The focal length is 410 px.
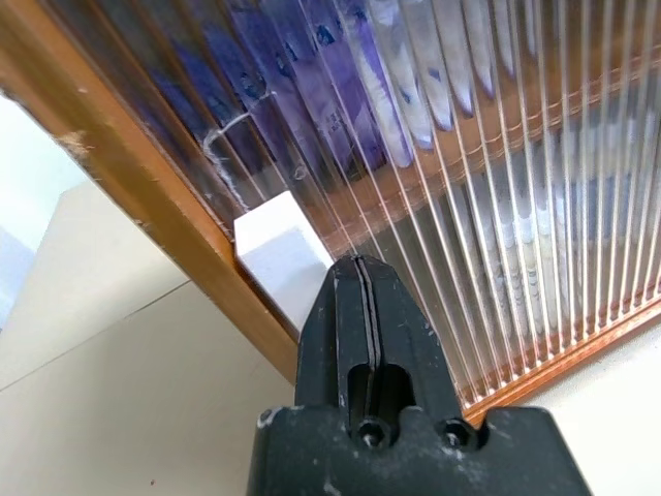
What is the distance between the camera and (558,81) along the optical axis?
0.115 meters

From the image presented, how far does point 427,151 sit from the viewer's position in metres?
0.111

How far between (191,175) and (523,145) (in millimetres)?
92

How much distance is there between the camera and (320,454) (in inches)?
2.09

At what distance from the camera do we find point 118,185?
0.267 ft

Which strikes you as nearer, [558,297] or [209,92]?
[209,92]

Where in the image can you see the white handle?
(281,258)

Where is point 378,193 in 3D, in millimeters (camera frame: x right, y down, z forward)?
(13, -16, 114)

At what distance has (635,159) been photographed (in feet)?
0.445

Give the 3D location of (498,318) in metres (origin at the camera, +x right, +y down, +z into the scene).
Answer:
(0.063, 0.026, 0.152)

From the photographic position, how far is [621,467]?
0.169 meters

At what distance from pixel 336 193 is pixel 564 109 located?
0.239 feet

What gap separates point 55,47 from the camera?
0.241 ft

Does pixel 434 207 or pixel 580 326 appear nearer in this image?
pixel 434 207

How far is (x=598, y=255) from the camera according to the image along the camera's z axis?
15.9 cm

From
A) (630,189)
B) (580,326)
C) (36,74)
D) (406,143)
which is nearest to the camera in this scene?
(36,74)

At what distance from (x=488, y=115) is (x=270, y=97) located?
2.35 inches

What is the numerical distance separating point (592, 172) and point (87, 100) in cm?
14.5
